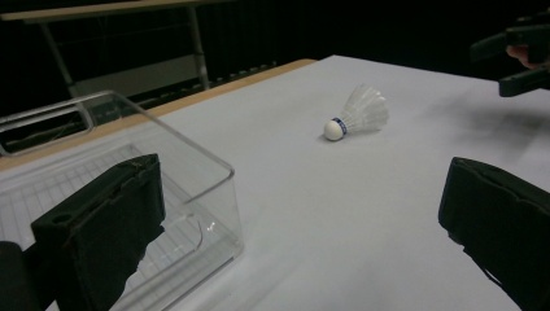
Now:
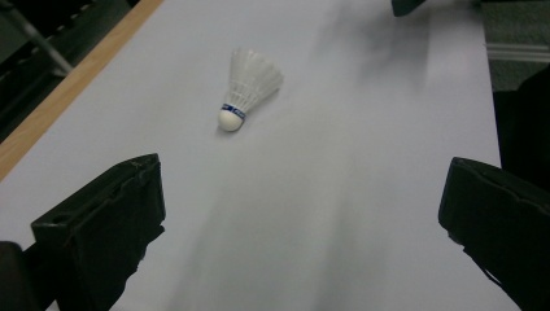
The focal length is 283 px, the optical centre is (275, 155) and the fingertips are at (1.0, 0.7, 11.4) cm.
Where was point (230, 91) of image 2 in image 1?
[342, 110]
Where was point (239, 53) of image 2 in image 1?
[361, 87]
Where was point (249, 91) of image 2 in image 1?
[358, 114]
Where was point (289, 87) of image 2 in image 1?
[390, 131]
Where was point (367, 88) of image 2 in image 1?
[458, 147]
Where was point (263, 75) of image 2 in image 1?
[374, 107]
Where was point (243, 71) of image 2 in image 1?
[359, 99]
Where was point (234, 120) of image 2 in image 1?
[338, 131]
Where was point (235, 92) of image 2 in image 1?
[346, 112]
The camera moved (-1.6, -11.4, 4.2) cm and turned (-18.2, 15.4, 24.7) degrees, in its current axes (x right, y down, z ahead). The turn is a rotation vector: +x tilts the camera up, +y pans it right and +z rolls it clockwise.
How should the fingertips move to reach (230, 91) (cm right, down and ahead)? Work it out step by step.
In image 1: (342, 110)
Lens distortion: small
With the camera's turn undone = (342, 110) rotated by (18.2, -15.4, -24.7) degrees = (222, 3)
Disparity in y = 3 − 91 = -88 px
Pixels from centre = 3 − 155 = -152 px
Depth = (focal length × move down − pixels from centre × move ahead) / disparity = (283 × (-11.4) − (-152) × 4.2) / (-88) = (-3226.2 − (-638.4)) / (-88) = -2587.8 / (-88) = 29.4 cm
Right of the camera = (x − centre x) × depth / focal length = (230 − 275) × 29.4 / 283 = -4.7 cm
Down from the camera = (y − centre y) × depth / focal length = (91 − 155) × 29.4 / 283 = -6.6 cm
Offset = (right, down, depth) − fingertips = (-4.7, -6.6, 29.4) − (1.0, 0.7, 11.4) = (-5.7, -7.3, 18.0) cm
Would closing now pinch that exact spot? no
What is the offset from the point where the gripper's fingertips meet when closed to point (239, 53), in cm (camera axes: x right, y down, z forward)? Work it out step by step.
In image 1: (361, 87)
Lens distortion: small
With the camera's turn undone = (361, 87) rotated by (18.2, -15.4, -24.7) degrees = (230, -32)
Disparity in y = -32 − 53 = -85 px
Pixels from centre = -32 − 155 = -187 px
Depth = (focal length × move down − pixels from centre × move ahead) / disparity = (283 × (-11.4) − (-187) × 4.2) / (-85) = (-3226.2 − (-785.4)) / (-85) = -2440.8 / (-85) = 28.7 cm
Right of the camera = (x − centre x) × depth / focal length = (239 − 275) × 28.7 / 283 = -3.7 cm
Down from the camera = (y − centre y) × depth / focal length = (53 − 155) × 28.7 / 283 = -10.3 cm
Offset = (right, down, depth) − fingertips = (-3.7, -10.3, 28.7) − (1.0, 0.7, 11.4) = (-4.7, -11.0, 17.3) cm
Would closing now pinch that exact spot? no
